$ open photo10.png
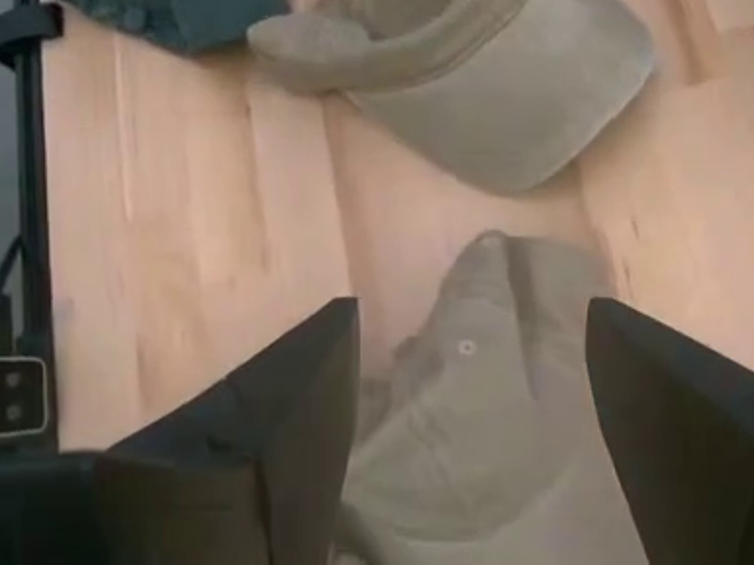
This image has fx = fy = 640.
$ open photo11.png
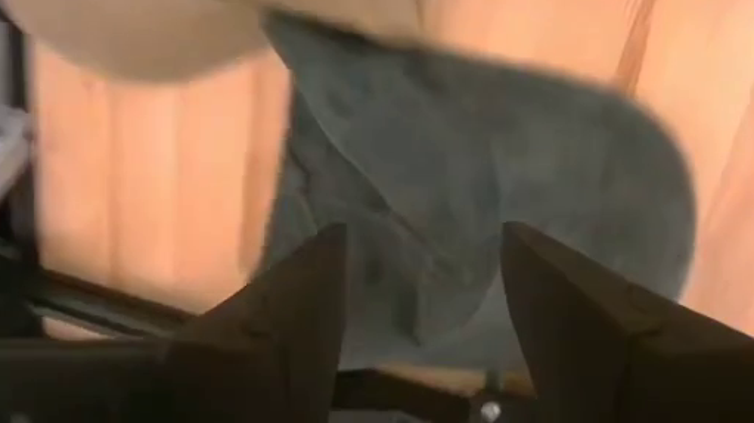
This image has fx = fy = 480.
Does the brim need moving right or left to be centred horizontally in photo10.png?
left
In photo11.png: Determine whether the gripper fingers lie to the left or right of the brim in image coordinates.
right
